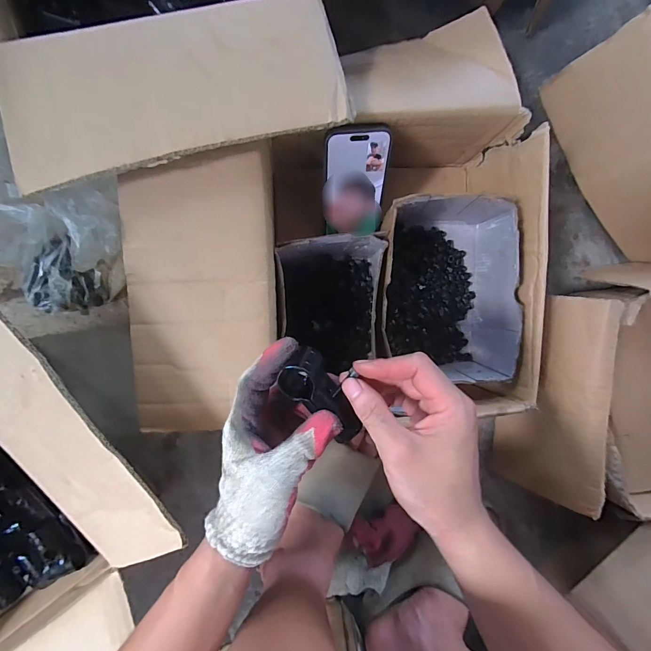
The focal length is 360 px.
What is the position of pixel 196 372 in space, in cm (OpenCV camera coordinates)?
(-12.7, 4.6, 35.5)

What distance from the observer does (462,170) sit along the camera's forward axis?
499mm

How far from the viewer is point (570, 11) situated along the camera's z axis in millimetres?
509

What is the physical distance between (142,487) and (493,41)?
0.551m

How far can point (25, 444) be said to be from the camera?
320mm

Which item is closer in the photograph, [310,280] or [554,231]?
[310,280]

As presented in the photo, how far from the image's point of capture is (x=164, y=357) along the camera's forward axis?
1.159 feet

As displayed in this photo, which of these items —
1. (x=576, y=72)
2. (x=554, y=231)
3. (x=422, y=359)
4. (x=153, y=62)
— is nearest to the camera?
(x=422, y=359)

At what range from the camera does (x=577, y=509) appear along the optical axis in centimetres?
44.0

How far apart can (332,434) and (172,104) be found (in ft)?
1.007

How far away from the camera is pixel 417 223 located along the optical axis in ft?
1.620

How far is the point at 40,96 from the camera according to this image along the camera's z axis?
1.016ft

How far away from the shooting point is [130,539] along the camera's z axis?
1.051 feet

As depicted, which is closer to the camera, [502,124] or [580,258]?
[502,124]

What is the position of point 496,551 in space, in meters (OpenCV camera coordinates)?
(0.112, 0.149, 0.238)

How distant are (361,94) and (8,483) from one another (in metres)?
0.567

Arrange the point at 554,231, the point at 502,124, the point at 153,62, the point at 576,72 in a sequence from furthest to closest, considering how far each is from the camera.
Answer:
1. the point at 554,231
2. the point at 576,72
3. the point at 502,124
4. the point at 153,62

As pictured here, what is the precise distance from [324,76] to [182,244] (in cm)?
20.1

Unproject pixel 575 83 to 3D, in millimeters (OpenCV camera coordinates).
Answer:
(322, -310, 465)

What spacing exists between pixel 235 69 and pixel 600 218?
1.773 ft

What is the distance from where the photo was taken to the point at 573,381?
1.422 feet

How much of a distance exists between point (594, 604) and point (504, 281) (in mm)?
413

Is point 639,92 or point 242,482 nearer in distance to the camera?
point 242,482
